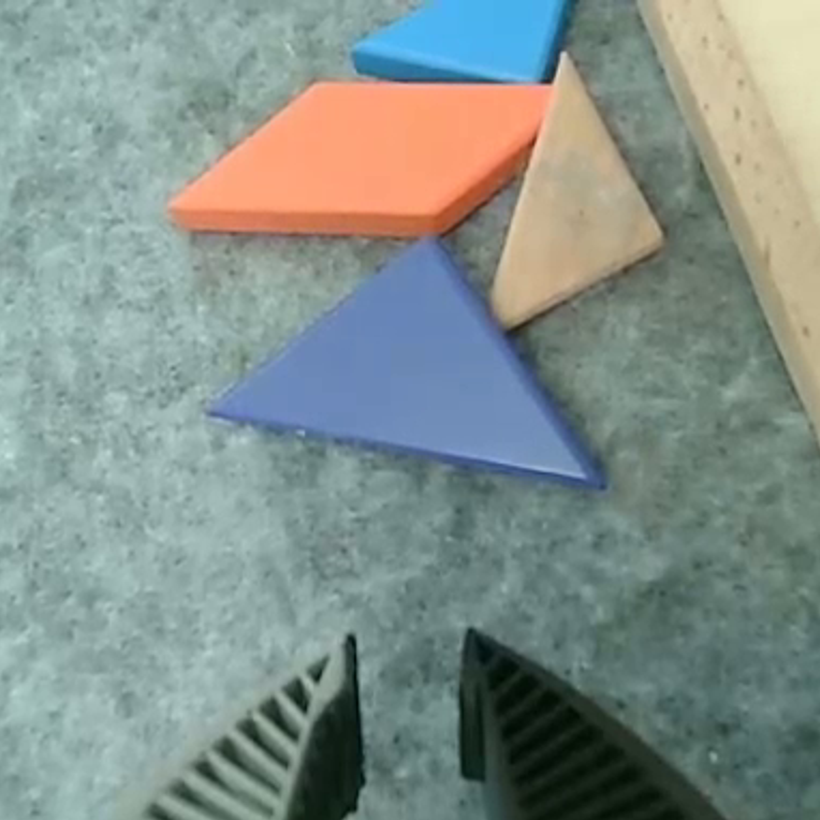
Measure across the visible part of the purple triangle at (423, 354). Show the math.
Real size ≈ 3.3 cm
Edge pixels: (405, 452), (444, 250)
Apparent size = √((444 − 405)² + (452 − 250)²) = 206 px
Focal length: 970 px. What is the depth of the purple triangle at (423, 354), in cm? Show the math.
Distance from the camera = focal length × real size ÷ apparent size = 970 × 3.3 ÷ 206 = 15.5 cm
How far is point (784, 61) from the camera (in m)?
0.162
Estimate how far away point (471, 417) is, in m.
0.152
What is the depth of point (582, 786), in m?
0.100
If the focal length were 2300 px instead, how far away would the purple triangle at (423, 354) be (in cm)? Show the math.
Distance from the camera = focal length × real size ÷ apparent size = 2300 × 3.3 ÷ 206 = 36.8 cm
